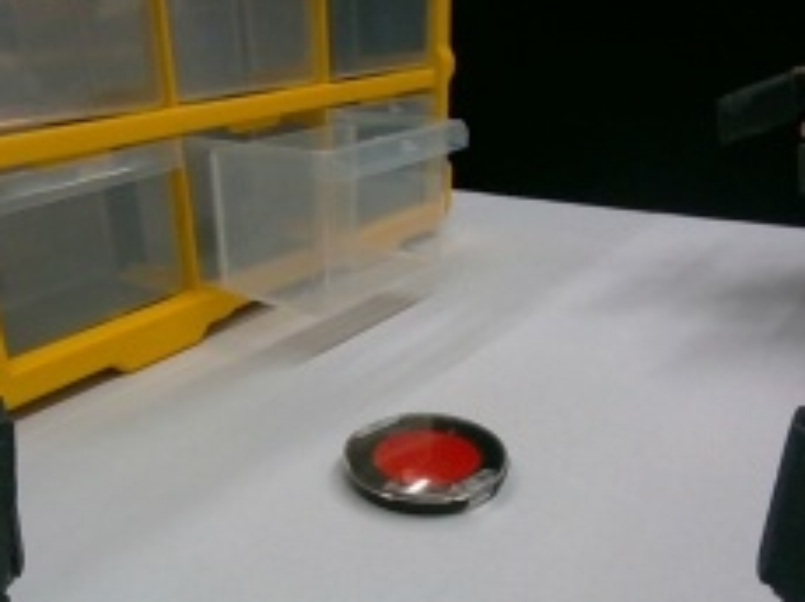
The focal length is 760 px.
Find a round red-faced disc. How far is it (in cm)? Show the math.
Position in the image: (425, 460)
Edges: (348, 463), (505, 463)
Span in pixels = 505 − 348 = 157 px
Real span ≈ 5.8 cm
Distance from the camera = focal length × real span / span in pixels = 760 × 5.8 / 157 = 28.1 cm
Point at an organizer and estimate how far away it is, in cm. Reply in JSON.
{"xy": [173, 141], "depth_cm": 37.9}
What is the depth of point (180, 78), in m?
0.382
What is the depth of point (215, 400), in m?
0.354
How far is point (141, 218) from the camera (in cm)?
38.3
